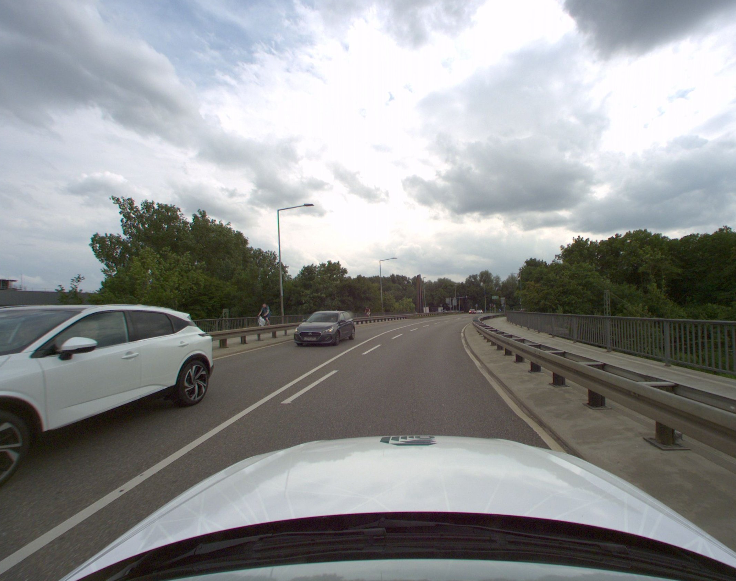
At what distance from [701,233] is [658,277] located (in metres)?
13.5

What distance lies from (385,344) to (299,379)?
7.11 meters

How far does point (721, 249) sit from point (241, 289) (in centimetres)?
8730

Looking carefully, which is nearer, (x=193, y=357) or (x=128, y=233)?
(x=193, y=357)

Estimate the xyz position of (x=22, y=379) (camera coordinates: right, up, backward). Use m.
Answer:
(-3.11, -0.81, -3.34)

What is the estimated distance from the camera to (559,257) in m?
72.4

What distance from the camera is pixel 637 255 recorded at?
66.1 m

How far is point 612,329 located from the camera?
332 inches

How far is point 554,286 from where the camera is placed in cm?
5369

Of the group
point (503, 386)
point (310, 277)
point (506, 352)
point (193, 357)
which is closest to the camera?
point (193, 357)

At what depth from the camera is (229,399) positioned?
577cm

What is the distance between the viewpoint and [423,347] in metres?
12.8

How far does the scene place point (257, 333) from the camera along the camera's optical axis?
1573 centimetres

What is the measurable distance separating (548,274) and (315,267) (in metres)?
40.2

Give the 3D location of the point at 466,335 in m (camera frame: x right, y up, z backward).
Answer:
(5.27, -2.41, -17.24)

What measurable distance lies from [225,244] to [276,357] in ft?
241

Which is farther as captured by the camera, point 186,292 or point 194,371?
point 186,292

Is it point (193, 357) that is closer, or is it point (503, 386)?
point (193, 357)

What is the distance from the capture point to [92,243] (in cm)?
6951

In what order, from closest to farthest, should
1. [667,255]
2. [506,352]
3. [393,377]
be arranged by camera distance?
1. [393,377]
2. [506,352]
3. [667,255]

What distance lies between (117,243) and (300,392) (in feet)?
256

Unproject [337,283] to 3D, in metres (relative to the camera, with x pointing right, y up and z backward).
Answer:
(-3.98, 0.77, -46.05)

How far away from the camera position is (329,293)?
154ft
